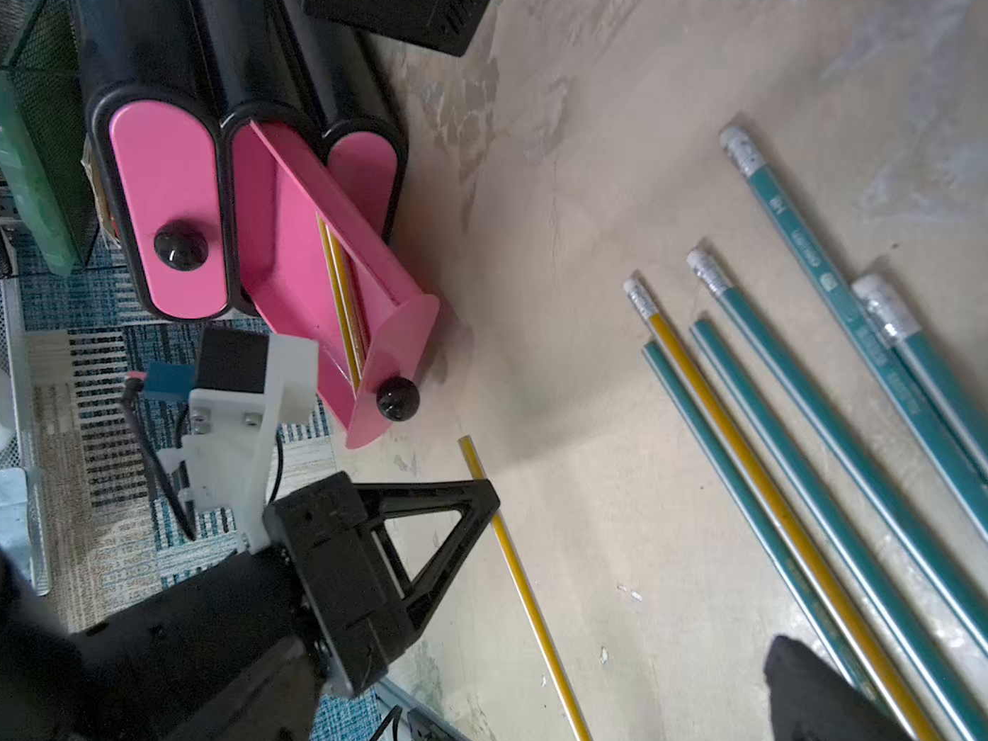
How far must the end effector travel sideways and vertically to aim directly at the round black knob located at [180, 246] (millimetres)?
Answer: 245 millimeters to the left; 30 millimeters up
My fingers vs the yellow pencil located at [525, 596]: how far apart, left to right (millimetres)?
Answer: 10 millimeters to the left
How far is the yellow pencil located at [525, 596] from where the picture was taken (millimetres)?
Answer: 320 millimeters
